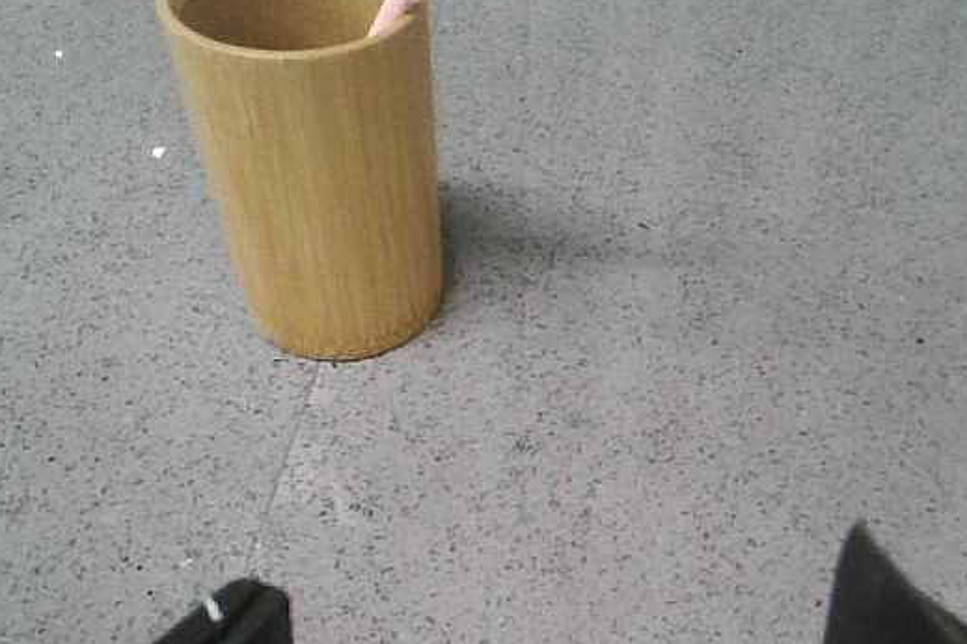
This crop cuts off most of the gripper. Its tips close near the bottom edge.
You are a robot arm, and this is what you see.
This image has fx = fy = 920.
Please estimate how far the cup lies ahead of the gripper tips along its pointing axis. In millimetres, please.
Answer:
About 188 millimetres along the axis.
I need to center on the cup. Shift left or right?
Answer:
I'm going with left.
